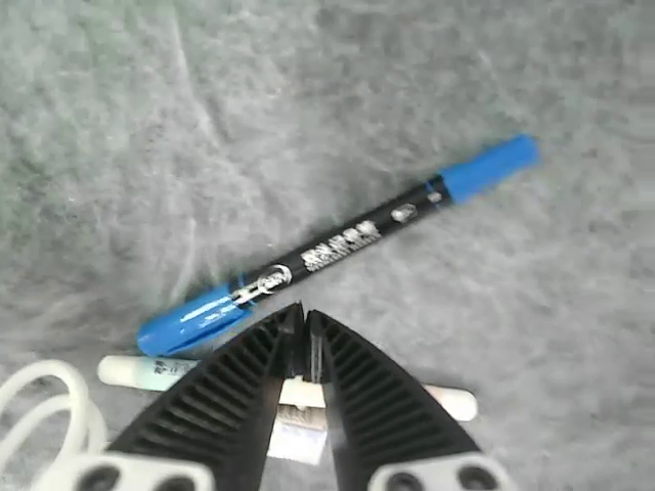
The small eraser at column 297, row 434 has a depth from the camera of 6.9 inches.
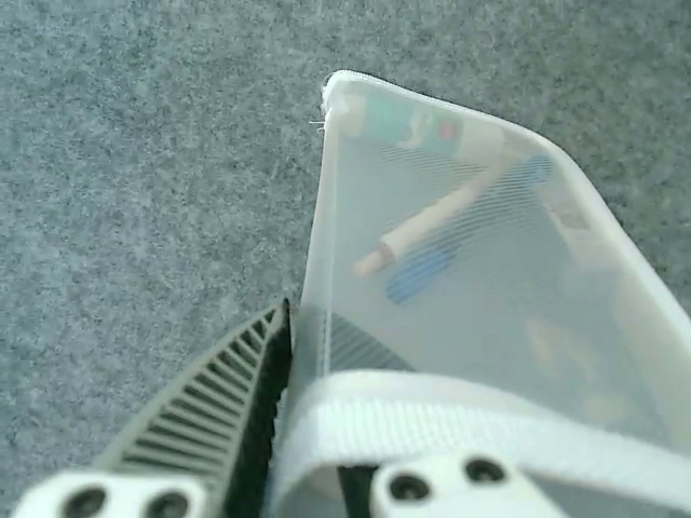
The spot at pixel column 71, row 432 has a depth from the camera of 9.8 inches.
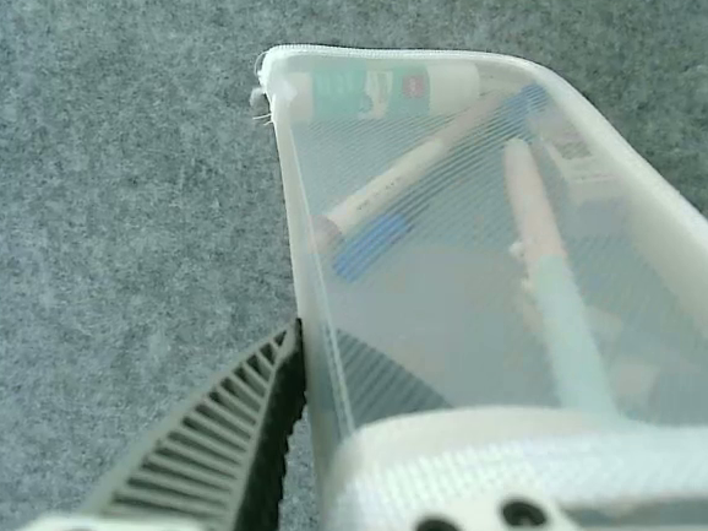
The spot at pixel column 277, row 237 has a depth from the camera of 9.4 inches.
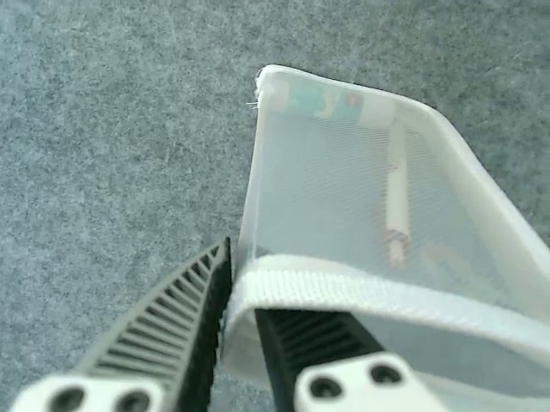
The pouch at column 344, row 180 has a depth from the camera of 9.4 inches.
